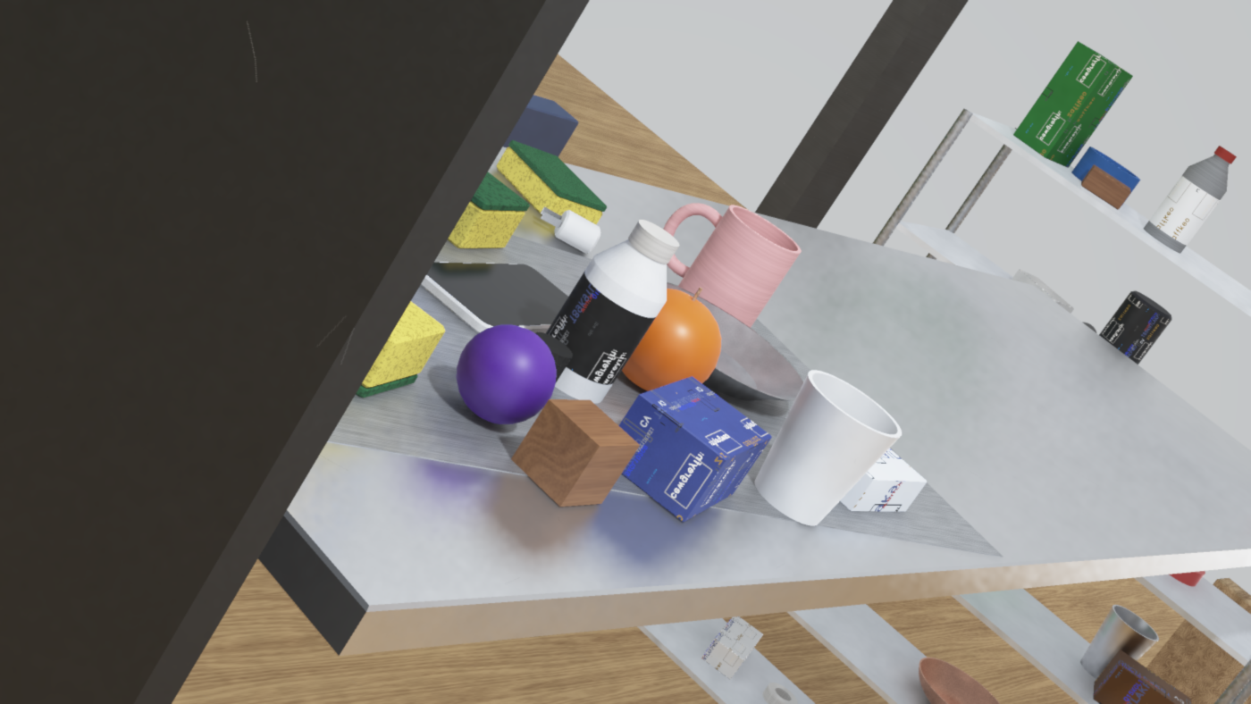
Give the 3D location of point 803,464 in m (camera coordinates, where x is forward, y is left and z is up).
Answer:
(1.154, -0.114, -0.072)

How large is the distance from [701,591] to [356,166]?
438 mm

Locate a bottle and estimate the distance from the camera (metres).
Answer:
(612, 310), 1.118 metres

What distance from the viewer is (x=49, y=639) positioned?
0.715m

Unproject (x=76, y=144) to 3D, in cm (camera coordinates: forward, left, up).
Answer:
(72.7, 22.2, 8.4)

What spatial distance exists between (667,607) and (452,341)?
229mm

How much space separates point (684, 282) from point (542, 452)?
0.489 meters

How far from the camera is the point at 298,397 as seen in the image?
0.646m

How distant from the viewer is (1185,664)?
3518 millimetres

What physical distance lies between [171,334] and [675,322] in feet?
1.789

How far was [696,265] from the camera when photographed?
1447 mm

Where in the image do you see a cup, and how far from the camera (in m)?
(824,448), 1.146 m

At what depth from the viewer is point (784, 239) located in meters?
1.471

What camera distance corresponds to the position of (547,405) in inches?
38.84

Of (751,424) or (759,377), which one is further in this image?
(759,377)

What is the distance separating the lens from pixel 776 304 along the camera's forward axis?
64.75 inches

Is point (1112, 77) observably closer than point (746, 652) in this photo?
Yes

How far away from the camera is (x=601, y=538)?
977 millimetres

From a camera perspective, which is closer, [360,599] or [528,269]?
[360,599]
